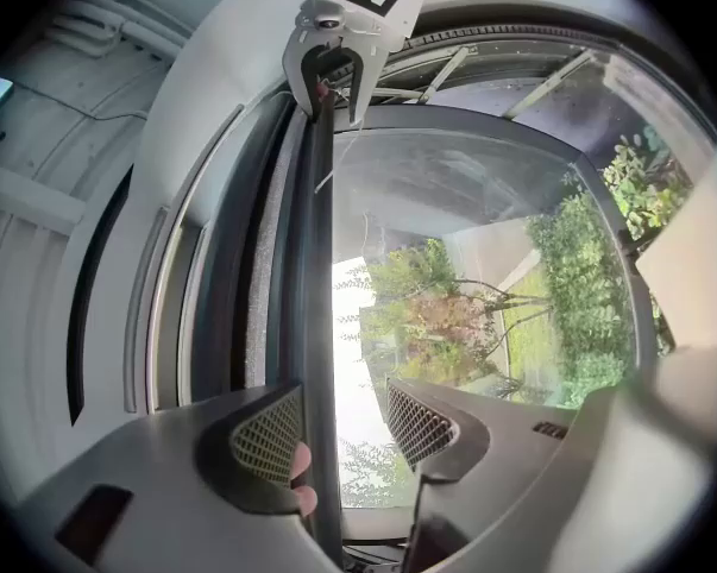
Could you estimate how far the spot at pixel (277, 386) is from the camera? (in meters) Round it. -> About 0.09 meters
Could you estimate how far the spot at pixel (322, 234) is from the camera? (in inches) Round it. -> About 6 inches
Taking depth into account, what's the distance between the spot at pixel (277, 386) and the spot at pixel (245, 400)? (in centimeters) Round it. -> About 3 centimeters
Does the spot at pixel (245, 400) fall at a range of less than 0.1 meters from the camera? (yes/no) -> Yes
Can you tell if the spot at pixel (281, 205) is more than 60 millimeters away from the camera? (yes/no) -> Yes
